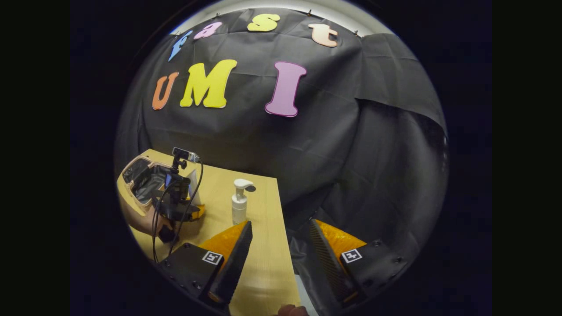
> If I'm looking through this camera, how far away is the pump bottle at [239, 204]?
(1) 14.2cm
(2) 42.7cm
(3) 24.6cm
(2)
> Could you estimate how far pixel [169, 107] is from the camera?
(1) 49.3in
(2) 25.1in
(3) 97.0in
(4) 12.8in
(2)
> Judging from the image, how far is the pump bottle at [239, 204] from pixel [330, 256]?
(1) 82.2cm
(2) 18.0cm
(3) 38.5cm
(3)
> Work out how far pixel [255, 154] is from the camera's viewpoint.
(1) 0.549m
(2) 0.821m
(2)
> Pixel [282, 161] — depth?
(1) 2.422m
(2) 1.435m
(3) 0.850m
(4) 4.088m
(3)
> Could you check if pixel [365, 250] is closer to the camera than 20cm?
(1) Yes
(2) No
(1)
